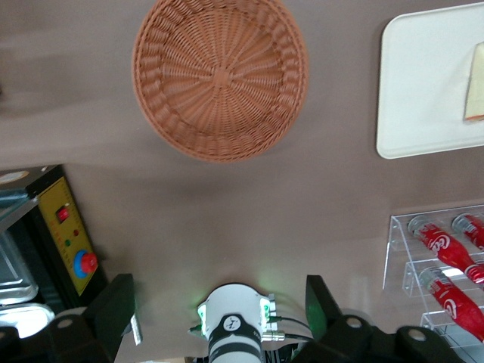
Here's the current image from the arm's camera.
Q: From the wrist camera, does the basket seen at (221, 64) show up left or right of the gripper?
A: Left, no doubt.
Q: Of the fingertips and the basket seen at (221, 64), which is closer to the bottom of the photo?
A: The fingertips are nearer the bottom of the photo than the basket seen at (221, 64).
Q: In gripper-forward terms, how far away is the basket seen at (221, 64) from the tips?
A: Around 395 millimetres to go.
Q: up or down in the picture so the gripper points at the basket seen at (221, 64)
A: Head up to aim at the basket seen at (221, 64).
